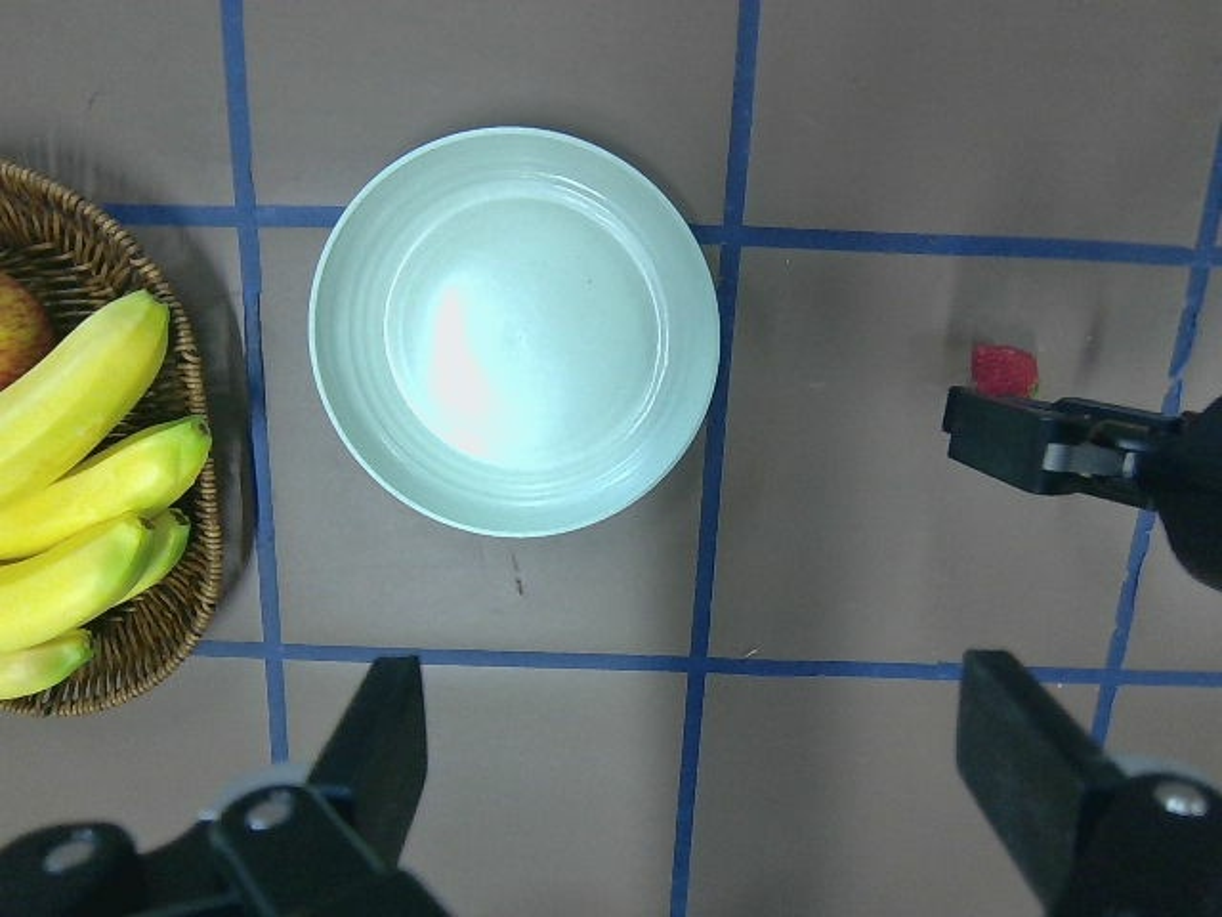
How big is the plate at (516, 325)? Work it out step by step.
Real size ≈ 19.6 cm
Opposite edges: (310, 332), (718, 332)
Size in the image = 718 - 310 = 408 px
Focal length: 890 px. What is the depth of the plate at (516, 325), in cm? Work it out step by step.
Distance from the camera = focal length · real size / size in the image = 890 · 19.6 / 408 = 42.8 cm
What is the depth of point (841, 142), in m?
0.431
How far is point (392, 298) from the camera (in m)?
0.438
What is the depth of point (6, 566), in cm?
41.3
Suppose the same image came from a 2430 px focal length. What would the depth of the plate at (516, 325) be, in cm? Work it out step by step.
Distance from the camera = focal length · real size / size in the image = 2430 · 19.6 / 408 = 116.7 cm
